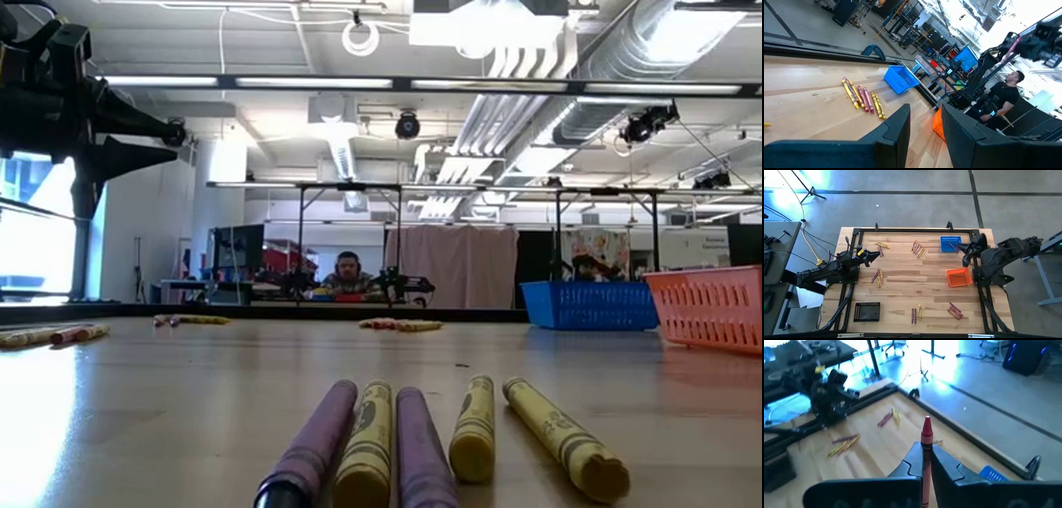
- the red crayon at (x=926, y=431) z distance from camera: 9.9 cm
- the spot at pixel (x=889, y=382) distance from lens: 92.9 cm
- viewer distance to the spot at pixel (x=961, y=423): 180.7 cm
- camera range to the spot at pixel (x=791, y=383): 63.5 cm
